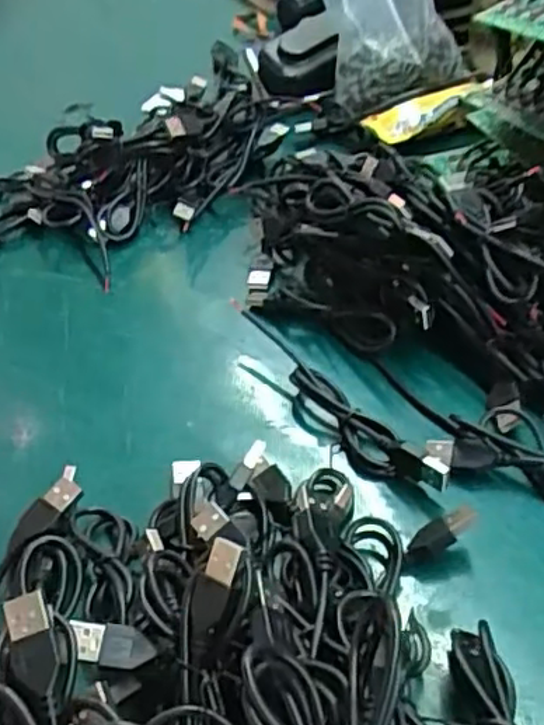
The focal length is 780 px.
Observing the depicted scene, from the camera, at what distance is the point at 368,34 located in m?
0.617

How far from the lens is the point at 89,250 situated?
50.0 cm

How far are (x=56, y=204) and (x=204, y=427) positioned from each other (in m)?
0.217

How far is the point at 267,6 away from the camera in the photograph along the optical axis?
81.3 centimetres

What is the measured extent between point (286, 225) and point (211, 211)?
79mm

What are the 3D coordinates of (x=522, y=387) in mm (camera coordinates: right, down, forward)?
(121, 13, 376)

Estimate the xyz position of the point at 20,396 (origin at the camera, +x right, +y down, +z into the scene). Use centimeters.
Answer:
(-13.2, 1.8, 40.8)

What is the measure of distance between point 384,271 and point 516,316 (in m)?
0.076

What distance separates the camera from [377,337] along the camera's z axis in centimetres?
40.8

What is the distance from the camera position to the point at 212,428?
37.5 cm

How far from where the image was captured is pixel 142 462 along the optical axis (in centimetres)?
35.9

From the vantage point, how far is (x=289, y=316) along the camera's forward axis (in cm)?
43.8

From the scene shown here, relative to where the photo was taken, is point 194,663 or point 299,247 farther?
point 299,247

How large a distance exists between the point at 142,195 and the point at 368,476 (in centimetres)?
26.9

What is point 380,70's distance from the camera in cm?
59.6

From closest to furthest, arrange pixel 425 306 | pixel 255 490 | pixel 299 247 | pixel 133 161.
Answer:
pixel 255 490 → pixel 425 306 → pixel 299 247 → pixel 133 161

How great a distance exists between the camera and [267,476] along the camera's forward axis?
33.7 cm

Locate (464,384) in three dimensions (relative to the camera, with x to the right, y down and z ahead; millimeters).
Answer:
(95, 12, 387)

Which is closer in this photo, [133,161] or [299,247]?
[299,247]

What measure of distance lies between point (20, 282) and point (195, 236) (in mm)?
114

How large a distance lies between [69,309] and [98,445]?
12.2cm

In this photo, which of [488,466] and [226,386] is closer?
[488,466]

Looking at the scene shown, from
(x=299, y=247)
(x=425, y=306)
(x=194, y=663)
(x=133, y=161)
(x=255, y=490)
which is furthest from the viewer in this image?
(x=133, y=161)
